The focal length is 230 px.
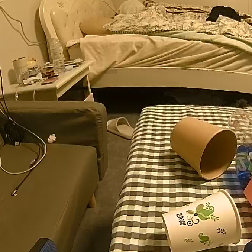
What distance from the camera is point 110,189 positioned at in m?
1.091

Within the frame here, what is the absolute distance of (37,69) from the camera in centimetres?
115.1

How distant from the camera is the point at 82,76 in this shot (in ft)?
4.518

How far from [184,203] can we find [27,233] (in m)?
0.450

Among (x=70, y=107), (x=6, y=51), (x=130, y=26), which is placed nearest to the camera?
(x=70, y=107)

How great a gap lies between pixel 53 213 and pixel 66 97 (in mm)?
925

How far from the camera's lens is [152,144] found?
45.6cm

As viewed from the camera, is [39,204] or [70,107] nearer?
[39,204]

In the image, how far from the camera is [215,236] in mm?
213

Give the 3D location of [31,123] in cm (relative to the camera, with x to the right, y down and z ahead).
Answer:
(-40.0, -2.5, 91.3)

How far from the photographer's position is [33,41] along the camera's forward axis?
1.416 meters

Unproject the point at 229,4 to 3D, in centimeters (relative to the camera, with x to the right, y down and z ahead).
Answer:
(120.0, -161.0, 236.8)

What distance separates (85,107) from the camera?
847 millimetres

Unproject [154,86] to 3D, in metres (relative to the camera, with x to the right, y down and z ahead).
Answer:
(0.185, -0.272, 1.519)

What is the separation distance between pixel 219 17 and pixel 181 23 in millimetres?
518

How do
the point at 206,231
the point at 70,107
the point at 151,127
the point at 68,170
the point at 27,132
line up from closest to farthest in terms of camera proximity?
the point at 206,231 < the point at 151,127 < the point at 68,170 < the point at 70,107 < the point at 27,132

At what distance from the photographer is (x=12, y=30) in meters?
1.186

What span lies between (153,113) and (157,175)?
23.0 centimetres

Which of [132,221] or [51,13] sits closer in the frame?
[132,221]

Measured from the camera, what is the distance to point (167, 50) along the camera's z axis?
1414 millimetres

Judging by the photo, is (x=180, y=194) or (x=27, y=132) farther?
(x=27, y=132)

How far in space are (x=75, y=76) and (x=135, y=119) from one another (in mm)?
554

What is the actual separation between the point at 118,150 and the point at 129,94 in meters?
0.659
